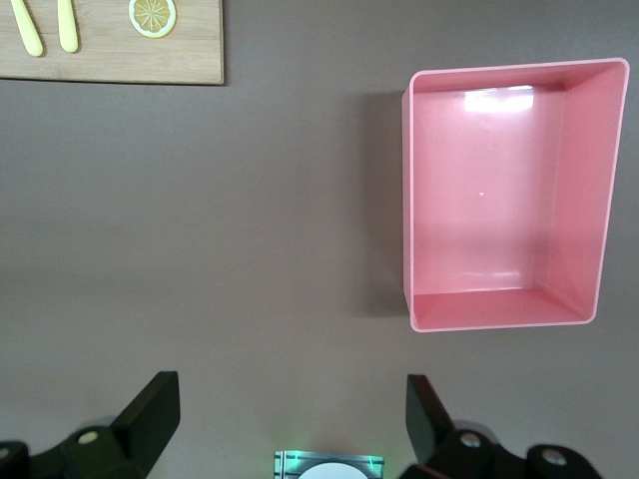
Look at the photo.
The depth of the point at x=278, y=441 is 67.2 centimetres.
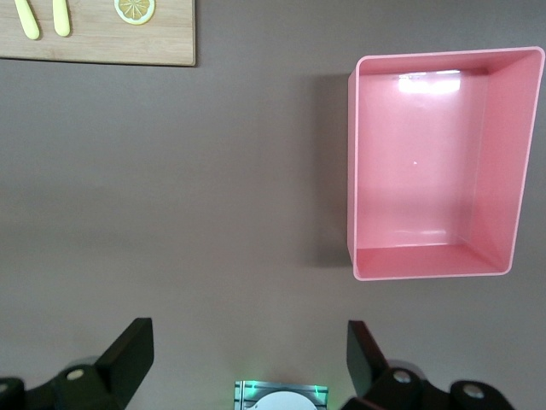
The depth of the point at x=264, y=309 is 63.3 centimetres.
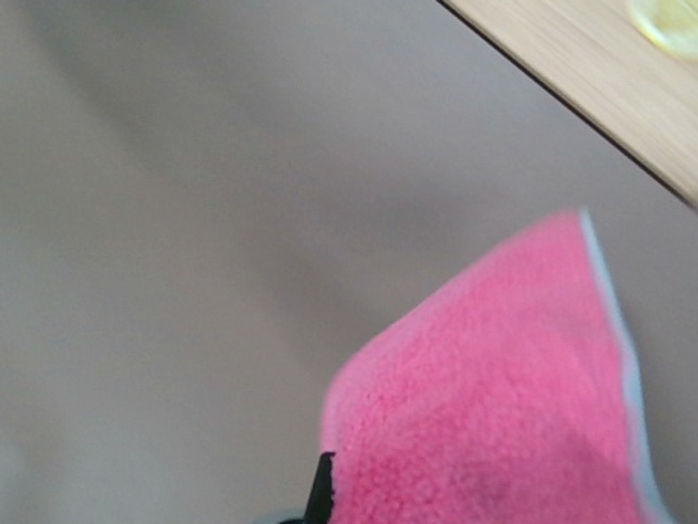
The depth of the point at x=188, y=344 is 48.6 centimetres.
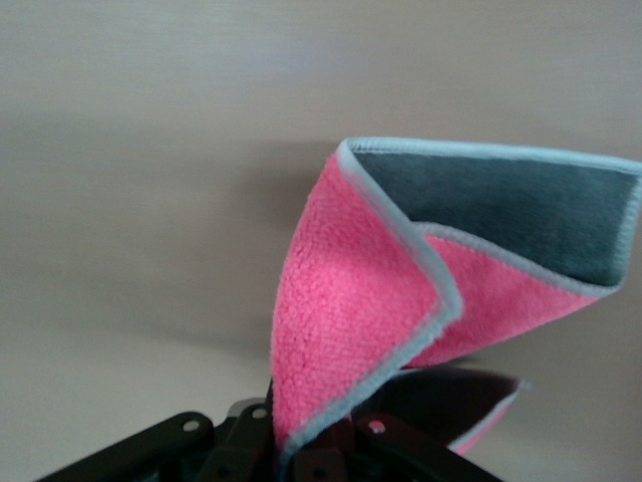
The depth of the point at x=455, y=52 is 17.0 centimetres.
